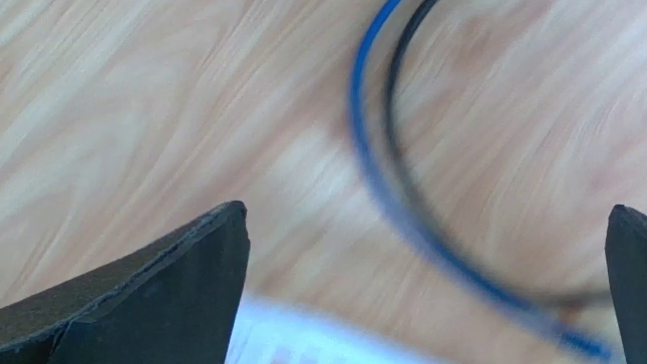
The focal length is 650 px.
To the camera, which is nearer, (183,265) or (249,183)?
(183,265)

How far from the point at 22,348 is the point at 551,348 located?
0.35m

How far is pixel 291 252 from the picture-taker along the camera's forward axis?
393 millimetres

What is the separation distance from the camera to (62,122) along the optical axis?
15.83 inches

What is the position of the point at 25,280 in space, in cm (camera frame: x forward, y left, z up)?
(42.2, 17.4, -5.8)

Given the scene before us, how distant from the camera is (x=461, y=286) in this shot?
0.38m

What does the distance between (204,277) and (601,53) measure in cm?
29.7

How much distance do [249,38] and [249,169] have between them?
0.07 metres

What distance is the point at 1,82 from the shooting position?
0.40 meters

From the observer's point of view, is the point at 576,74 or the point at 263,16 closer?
the point at 576,74

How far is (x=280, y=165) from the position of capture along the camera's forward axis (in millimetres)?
386

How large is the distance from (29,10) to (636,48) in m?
0.35

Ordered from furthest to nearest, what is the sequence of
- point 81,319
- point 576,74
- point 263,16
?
point 263,16 > point 576,74 > point 81,319

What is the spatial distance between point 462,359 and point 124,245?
0.693ft

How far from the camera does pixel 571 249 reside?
14.46 inches

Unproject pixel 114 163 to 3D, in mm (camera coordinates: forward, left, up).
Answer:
(401, 119, 11)

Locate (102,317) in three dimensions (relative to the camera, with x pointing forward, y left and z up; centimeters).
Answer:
(9.1, 2.8, -1.7)

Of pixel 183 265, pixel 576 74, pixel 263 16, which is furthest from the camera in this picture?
pixel 263 16

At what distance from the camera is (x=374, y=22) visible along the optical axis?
1.179ft

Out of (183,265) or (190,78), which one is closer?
(183,265)

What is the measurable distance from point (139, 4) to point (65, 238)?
0.474 ft

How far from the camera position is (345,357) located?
0.40 meters

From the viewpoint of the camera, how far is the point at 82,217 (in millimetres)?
410
